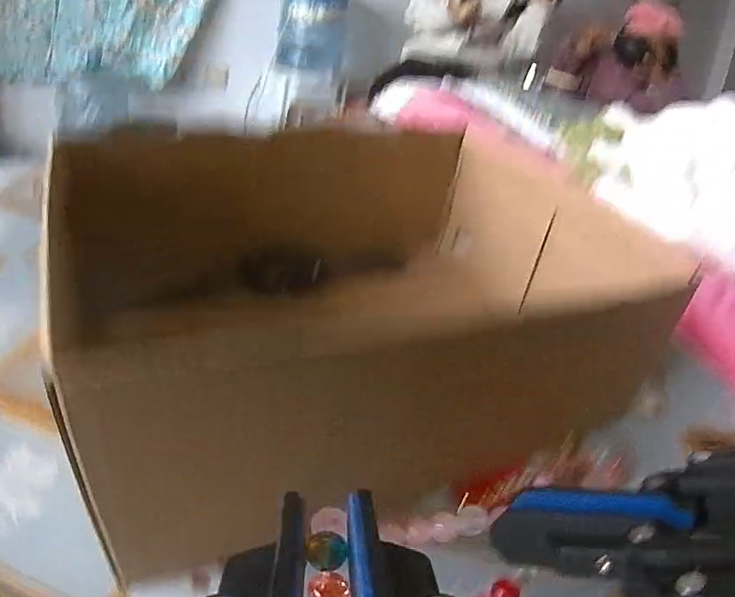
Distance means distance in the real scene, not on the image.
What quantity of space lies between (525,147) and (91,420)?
2.306ft

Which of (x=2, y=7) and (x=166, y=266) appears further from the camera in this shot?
(x=2, y=7)

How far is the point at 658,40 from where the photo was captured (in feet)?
4.42

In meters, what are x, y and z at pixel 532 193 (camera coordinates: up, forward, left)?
(0.076, 0.352, -0.115)

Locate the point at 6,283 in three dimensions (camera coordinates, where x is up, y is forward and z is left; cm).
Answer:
(2.0, 31.3, 25.4)

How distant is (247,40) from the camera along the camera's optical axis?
1833 mm

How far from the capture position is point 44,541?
17.1 cm

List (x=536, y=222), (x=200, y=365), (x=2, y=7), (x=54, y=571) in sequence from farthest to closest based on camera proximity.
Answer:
(x=2, y=7) > (x=536, y=222) > (x=54, y=571) > (x=200, y=365)

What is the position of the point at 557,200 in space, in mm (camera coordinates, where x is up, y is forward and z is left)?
(68, 333, -126)

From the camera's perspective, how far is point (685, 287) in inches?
9.40

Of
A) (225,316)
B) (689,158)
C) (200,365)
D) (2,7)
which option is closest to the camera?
(200,365)

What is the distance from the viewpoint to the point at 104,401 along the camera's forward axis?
0.12 m

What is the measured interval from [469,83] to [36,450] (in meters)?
0.94

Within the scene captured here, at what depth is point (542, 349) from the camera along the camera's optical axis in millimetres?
193

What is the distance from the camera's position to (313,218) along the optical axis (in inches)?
14.94

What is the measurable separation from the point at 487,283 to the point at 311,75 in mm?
1646

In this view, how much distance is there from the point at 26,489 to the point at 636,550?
0.24 m

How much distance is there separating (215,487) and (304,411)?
3.9 cm

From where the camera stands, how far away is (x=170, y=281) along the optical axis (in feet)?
1.07

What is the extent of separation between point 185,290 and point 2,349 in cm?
12.6

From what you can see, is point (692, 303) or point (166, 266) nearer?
point (166, 266)

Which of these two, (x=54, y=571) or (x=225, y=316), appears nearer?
(x=54, y=571)

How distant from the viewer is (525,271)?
1.210ft
